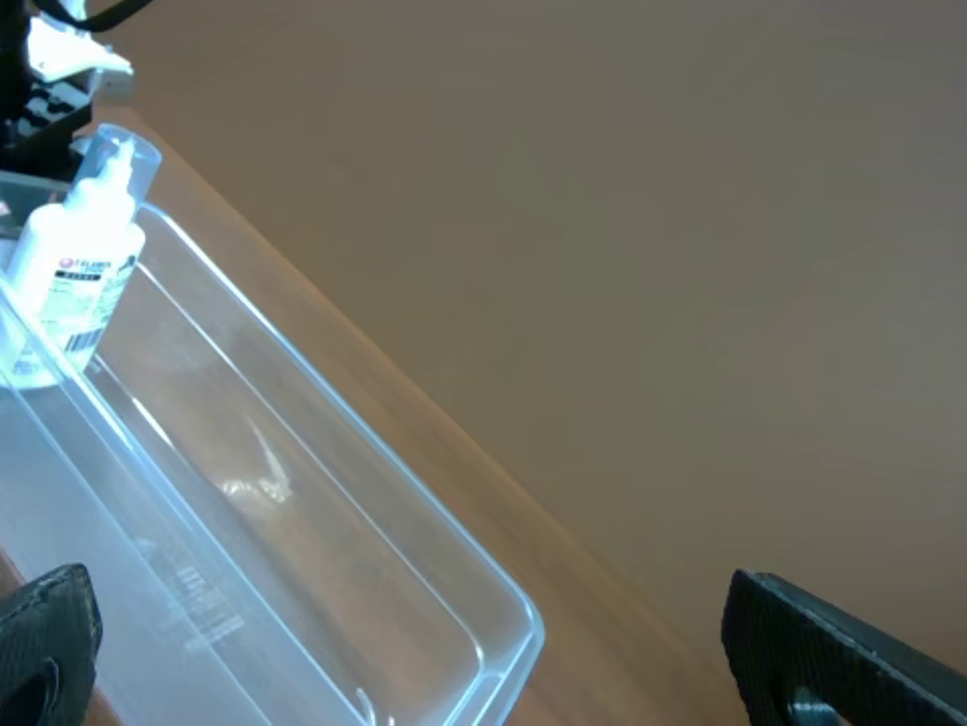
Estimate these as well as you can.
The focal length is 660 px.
Prompt: Still short of the bottle after the jaws advance 0.4 metres straight ahead?
Response: no

Prompt: Advance the TCP 0.35 metres along its approach direction: would it remain short of the container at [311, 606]?
Response: no

Prompt: The container, relative to the gripper: left side or right side?
Response: Compared with the jaws, the container is off to the left.

Prompt: Looking at the image, how far left or right of the fingertips is the bottle?
Response: To be in line with the bottle, the fingertips should slide 0.164 metres to the left.

